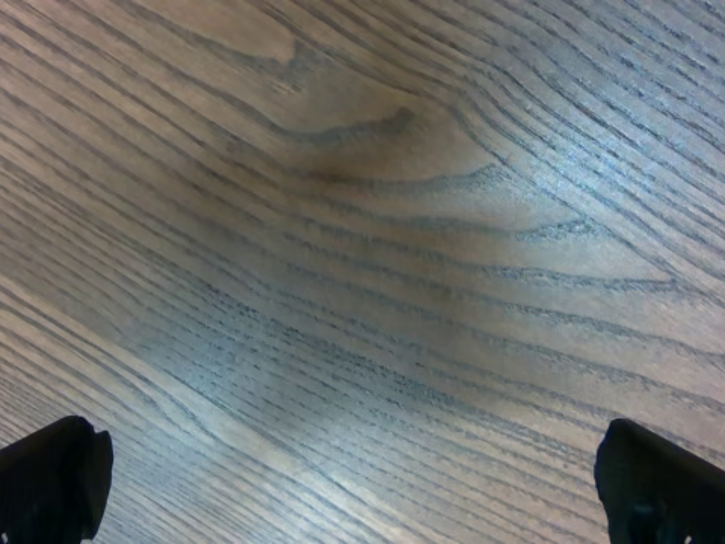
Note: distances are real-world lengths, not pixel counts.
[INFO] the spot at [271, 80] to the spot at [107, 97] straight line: 52mm
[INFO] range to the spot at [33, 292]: 168mm
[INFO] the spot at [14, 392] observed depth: 181mm
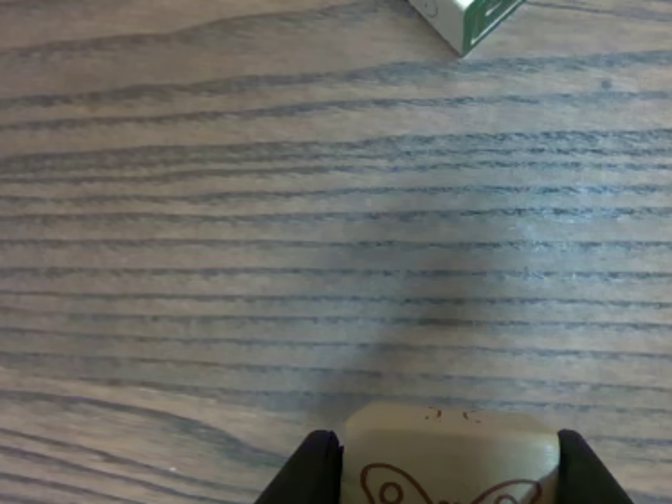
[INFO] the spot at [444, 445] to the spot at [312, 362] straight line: 87mm
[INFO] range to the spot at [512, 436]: 78mm
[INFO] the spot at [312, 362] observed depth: 163mm
